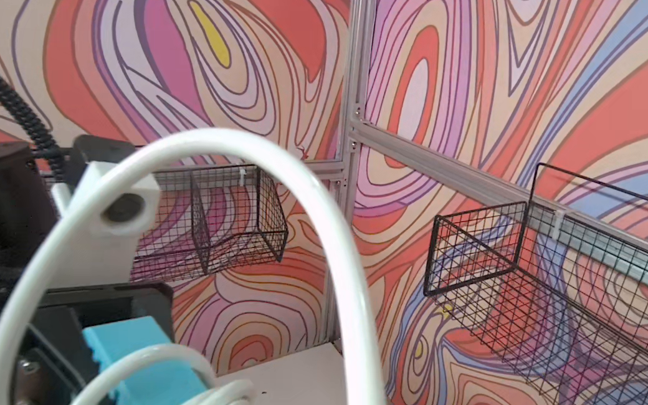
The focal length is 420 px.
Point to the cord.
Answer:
(334,238)

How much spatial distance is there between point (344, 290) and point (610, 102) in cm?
49.0

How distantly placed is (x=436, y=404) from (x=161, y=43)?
2.294 feet

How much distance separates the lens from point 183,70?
0.687 meters

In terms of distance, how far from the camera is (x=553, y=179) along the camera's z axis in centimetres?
50.0

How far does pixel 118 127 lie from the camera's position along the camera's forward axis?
0.672 m

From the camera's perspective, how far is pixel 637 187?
41.5 cm

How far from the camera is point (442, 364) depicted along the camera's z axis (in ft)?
2.243

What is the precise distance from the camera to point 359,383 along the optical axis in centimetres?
8.0

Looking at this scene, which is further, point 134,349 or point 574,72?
point 574,72

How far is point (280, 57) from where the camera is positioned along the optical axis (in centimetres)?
74.9

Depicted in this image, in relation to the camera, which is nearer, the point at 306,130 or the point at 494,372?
the point at 494,372

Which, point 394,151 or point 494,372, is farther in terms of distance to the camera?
point 394,151

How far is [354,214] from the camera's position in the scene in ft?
2.911

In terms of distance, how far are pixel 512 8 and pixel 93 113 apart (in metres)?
0.600

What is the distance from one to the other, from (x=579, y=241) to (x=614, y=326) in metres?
0.109

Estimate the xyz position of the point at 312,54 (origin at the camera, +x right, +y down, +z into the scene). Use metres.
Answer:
(-0.015, -0.247, 0.774)

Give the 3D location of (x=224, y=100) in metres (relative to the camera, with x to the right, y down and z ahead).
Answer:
(-0.160, -0.157, 0.728)
